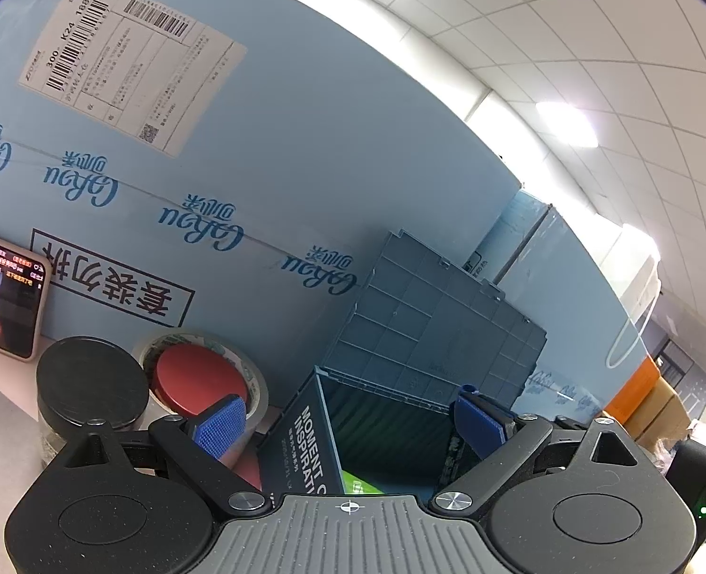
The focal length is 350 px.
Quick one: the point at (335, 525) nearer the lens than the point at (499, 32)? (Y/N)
Y
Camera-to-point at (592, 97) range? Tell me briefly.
About 85.0 in.
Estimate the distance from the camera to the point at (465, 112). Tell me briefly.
Roughly 143.3 in from the viewpoint.
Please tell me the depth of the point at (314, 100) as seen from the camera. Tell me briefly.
7.2 in.
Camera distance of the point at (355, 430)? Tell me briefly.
It's about 9.9 in away.
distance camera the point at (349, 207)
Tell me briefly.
About 8.8 in from the camera.
